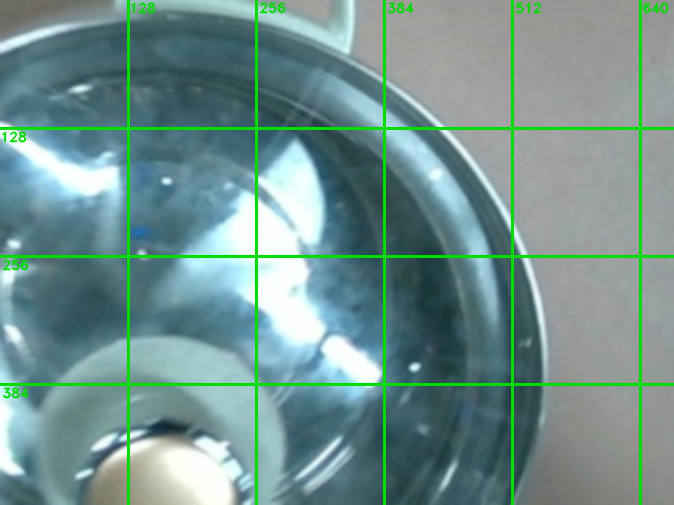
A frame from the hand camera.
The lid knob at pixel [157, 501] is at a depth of 21.5 centimetres.
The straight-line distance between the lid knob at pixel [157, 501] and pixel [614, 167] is 29.1 centimetres.
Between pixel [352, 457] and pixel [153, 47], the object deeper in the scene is pixel [352, 457].
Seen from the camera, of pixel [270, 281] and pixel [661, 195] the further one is pixel [661, 195].
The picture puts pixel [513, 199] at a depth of 42.8 centimetres.
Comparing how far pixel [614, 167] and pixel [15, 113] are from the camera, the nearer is pixel [15, 113].
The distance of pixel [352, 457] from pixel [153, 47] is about 18.3 centimetres.
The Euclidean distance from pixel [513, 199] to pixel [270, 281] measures 12.3 centimetres.
